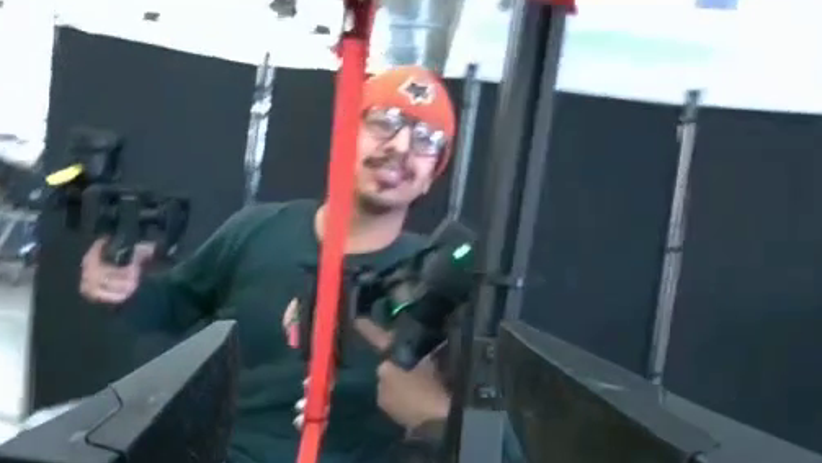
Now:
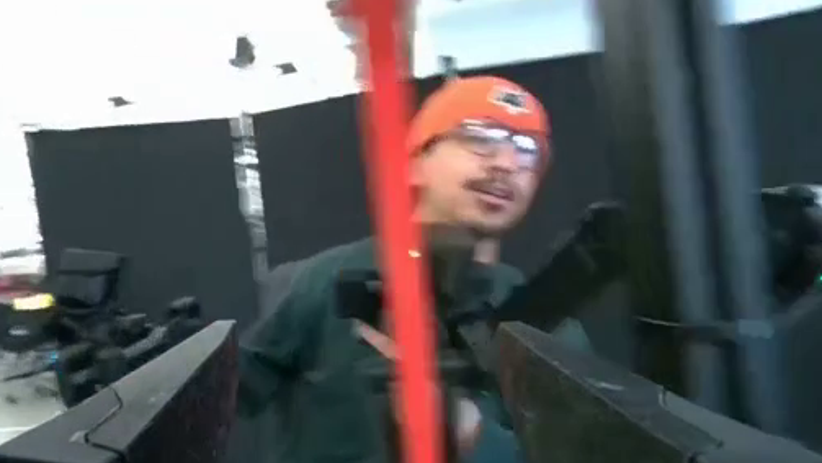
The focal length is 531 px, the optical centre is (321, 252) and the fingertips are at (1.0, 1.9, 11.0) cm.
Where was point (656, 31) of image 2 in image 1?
[517, 102]
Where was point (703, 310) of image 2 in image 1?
[495, 265]
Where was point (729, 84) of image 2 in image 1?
[543, 144]
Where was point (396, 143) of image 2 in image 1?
[349, 124]
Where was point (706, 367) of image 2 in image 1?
[488, 298]
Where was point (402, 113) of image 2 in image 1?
[357, 100]
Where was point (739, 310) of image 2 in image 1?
[513, 270]
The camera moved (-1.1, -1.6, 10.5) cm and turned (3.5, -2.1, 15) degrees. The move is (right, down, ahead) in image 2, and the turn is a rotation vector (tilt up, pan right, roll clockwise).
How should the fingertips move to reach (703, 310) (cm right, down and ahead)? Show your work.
In image 1: (495, 265)
Lens distortion: small
Corrected for the turn = (495, 265) rotated by (-3.5, 2.1, -15) degrees = (518, 249)
Disparity in x = 518 - 703 = -185 px
Pixels from centre = 518 - 321 = 197 px
Depth = (focal length * move right - pixels from centre * move ahead) / disparity = (531 * (-1.1) - 197 * 10.5) / (-185) = (-584.1 - 2068.5) / (-185) = -2652.6 / (-185) = 14.3 cm
Right of the camera = (x - centre x) * depth / focal length = (703 - 321) * 14.3 / 531 = 10.3 cm
Down from the camera = (y - centre y) * depth / focal length = (310 - 252) * 14.3 / 531 = 1.6 cm
Offset = (right, down, depth) - fingertips = (10.3, 1.6, 14.3) - (1.0, 1.9, 11.0) = (9.3, -0.3, 3.3) cm
Would the fingertips close on that exact spot? no
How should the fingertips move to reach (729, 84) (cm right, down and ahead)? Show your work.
In image 1: (543, 144)
Lens distortion: small
Corrected for the turn = (543, 144) rotated by (-3.5, 2.1, -15) degrees = (531, 120)
Disparity in x = 531 - 729 = -198 px
Pixels from centre = 531 - 321 = 210 px
Depth = (focal length * move right - pixels from centre * move ahead) / disparity = (531 * (-1.1) - 210 * 10.5) / (-198) = (-584.1 - 2205) / (-198) = -2789.1 / (-198) = 14.1 cm
Right of the camera ~ 11.0 cm
Down from the camera ~ -4.5 cm
Offset = (right, down, depth) - fingertips = (11.0, -4.5, 14.1) - (1.0, 1.9, 11.0) = (10.0, -6.4, 3.1) cm
Would the fingertips close on that exact spot? no
